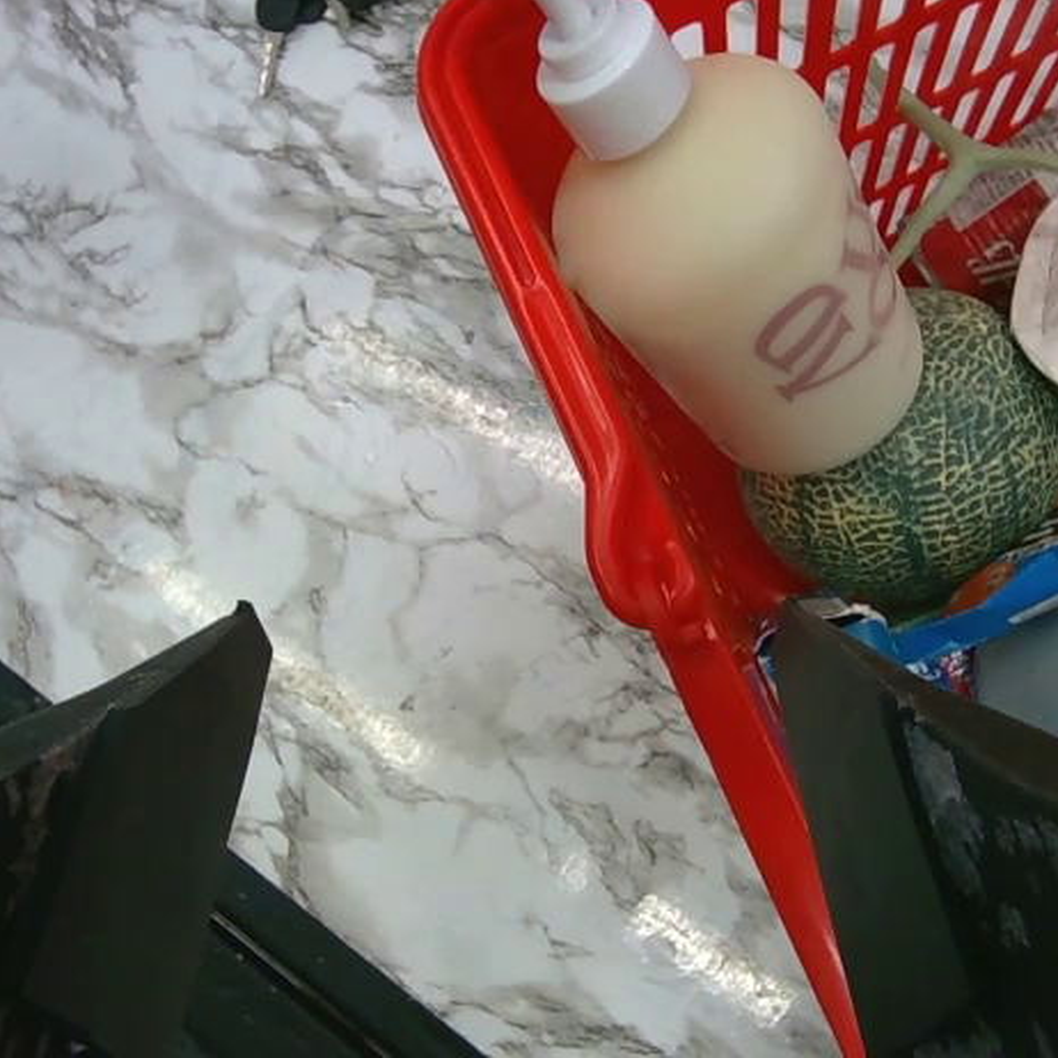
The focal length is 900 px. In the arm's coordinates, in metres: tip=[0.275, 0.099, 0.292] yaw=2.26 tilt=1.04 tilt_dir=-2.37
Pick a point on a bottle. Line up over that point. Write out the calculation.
Bottle: at (717, 239)
Going straight down, the gripper lands at: (619, 649)
Offset right in the picture ~ 0.039 m
Offset up in the picture ~ 0.092 m
Picture right, in the arm's axes = (cos(yaw), sin(yaw)) = (cos(2.26), sin(2.26)) = (-0.636, 0.772)
Picture up, in the arm's axes = (-sin(yaw), cos(yaw)) = (-0.772, -0.636)
Move = offset right * picture right + offset up * picture up = 0.039 * (-0.636, 0.772) + 0.092 * (-0.772, -0.636) = (-0.096, -0.028) m
Target = tip + move = (0.275, 0.099) + (-0.096, -0.028) = (0.179, 0.071) m
Length of the move = sqrt((-0.096)**2 + (-0.028)**2) = 0.100 m
Already lined up (within 0.02 m)? 0.100 >= 0.02, so no
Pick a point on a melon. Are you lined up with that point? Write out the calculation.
Melon: at (896, 525)
Going straight down, the gripper lands at: (619, 649)
Offset right in the picture ~ 0.101 m
Offset up in the picture ~ 0.040 m
Picture right, in the arm's axes = (cos(yaw), sin(yaw)) = (cos(2.26), sin(2.26)) = (-0.636, 0.772)
Picture up, in the arm's axes = (-sin(yaw), cos(yaw)) = (-0.772, -0.636)
Move = offset right * picture right + offset up * picture up = 0.101 * (-0.636, 0.772) + 0.040 * (-0.772, -0.636) = (-0.095, 0.053) m
Target = tip + move = (0.275, 0.099) + (-0.095, 0.053) = (0.180, 0.152) m
Length of the move = sqrt((-0.095)**2 + 0.053**2) = 0.109 m
Lined up (within 0.02 m)? 0.109 >= 0.02, so no
